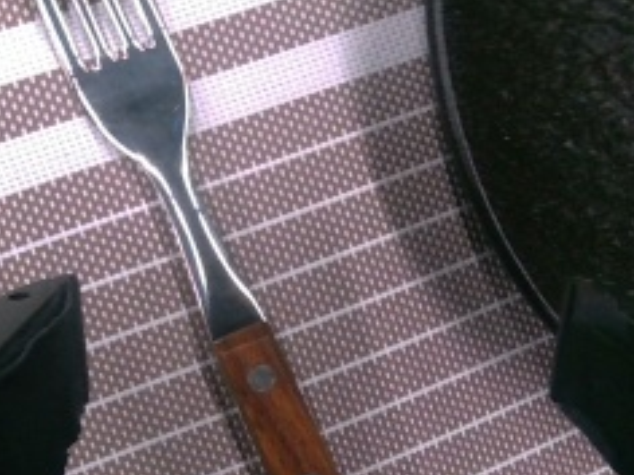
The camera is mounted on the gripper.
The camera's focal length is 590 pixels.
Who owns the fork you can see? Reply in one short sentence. I can't tell from the photo who owns the fork.
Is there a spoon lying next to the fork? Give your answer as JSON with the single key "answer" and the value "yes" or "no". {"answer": "no"}
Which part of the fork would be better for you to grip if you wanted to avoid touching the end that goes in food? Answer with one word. Handle
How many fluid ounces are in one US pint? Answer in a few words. 16 US fluid ounces
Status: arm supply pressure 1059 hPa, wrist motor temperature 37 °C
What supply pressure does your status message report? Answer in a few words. 1059 hPa
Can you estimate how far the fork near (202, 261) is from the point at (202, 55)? 4.7 cm
